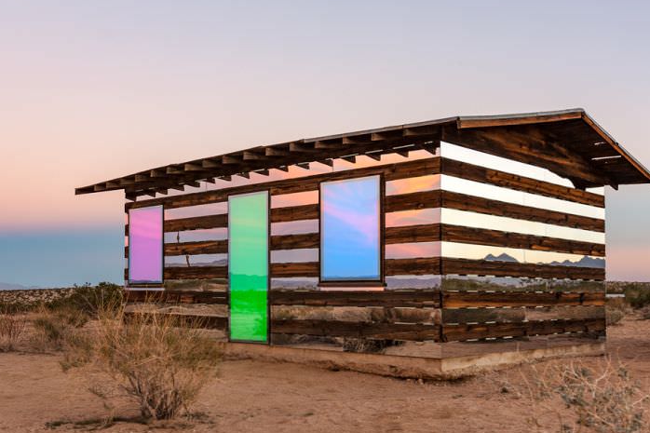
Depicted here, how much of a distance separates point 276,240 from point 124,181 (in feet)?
15.5

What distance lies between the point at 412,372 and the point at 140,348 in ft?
14.0

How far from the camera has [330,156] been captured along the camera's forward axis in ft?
35.4

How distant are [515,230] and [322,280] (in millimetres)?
3186

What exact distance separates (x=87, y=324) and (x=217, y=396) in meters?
14.6

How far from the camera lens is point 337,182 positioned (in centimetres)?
1062

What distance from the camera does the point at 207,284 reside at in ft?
42.7

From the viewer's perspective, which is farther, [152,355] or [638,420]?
[152,355]

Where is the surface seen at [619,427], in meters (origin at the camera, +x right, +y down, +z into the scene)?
(1.38, 0.99, 3.11)

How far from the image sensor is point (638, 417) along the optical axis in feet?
10.3

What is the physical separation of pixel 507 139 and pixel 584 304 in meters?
3.93

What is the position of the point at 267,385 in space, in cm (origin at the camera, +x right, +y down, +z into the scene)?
(-79, 234, 931)

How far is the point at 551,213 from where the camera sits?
11596 millimetres

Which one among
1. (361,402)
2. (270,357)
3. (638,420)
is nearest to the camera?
(638,420)

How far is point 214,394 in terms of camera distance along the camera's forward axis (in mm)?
8428

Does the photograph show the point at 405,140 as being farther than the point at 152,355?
Yes

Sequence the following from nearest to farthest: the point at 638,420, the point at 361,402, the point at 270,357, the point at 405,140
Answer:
the point at 638,420 < the point at 361,402 < the point at 405,140 < the point at 270,357

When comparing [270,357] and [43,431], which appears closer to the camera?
[43,431]

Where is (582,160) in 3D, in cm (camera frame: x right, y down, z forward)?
(490, -106, 1267)

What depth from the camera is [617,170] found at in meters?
13.1

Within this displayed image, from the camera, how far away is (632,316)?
23728mm

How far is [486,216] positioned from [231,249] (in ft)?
15.7

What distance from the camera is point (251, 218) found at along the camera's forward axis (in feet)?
39.8
